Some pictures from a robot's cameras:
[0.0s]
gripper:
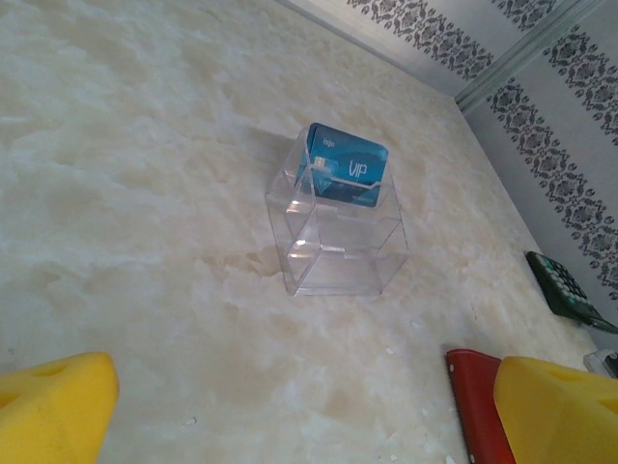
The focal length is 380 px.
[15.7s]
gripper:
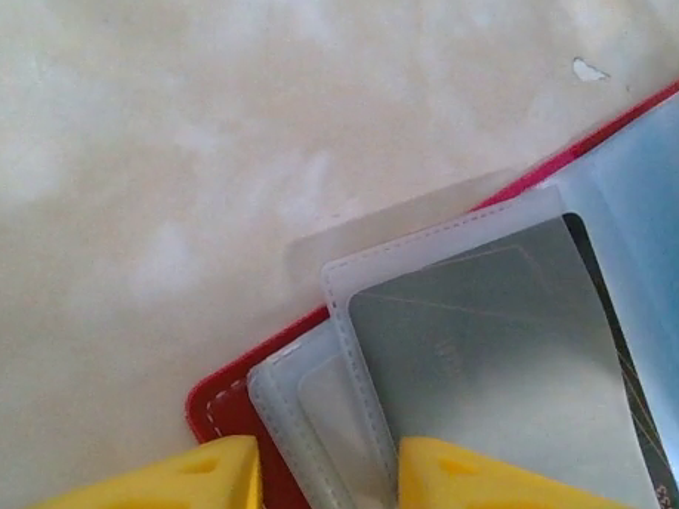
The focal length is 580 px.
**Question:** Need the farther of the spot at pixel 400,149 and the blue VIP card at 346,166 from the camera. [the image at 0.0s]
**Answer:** spot at pixel 400,149

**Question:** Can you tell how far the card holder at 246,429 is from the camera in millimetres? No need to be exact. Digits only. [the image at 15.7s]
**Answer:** 95

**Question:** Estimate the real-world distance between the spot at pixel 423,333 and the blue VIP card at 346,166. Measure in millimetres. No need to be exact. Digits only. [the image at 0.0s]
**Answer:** 174

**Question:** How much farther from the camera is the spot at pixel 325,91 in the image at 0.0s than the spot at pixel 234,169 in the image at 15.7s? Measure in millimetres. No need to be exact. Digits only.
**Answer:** 394

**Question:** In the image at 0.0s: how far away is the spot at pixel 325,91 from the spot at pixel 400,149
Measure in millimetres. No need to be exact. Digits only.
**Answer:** 134

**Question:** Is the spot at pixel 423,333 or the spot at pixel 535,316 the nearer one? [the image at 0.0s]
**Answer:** spot at pixel 423,333

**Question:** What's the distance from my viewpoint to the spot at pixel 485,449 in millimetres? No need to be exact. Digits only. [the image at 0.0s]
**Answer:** 304

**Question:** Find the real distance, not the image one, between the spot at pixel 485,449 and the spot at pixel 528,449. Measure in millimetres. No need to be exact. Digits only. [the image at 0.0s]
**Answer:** 274

